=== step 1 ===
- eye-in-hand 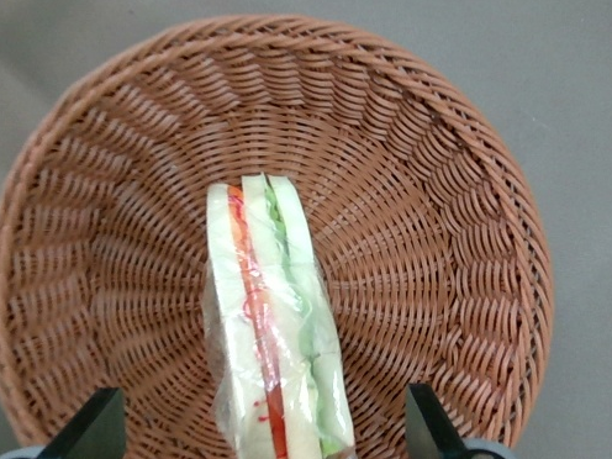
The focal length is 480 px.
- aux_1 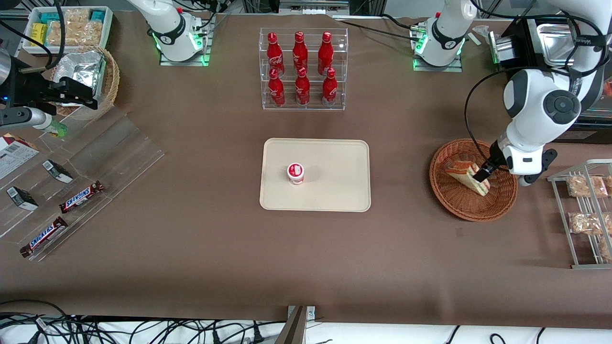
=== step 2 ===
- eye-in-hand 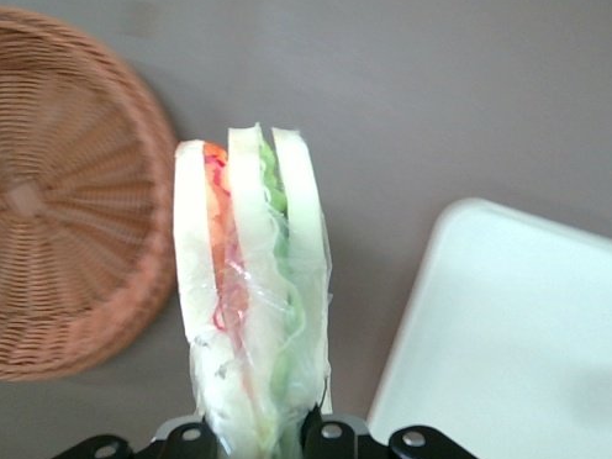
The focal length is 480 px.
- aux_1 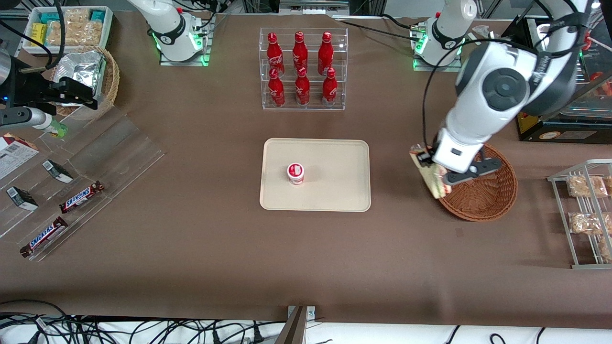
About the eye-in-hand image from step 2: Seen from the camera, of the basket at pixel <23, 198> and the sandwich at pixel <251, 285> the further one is the basket.
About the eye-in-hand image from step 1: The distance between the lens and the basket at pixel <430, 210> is 284 millimeters.
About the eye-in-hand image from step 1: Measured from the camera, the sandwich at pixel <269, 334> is 205 millimeters away.
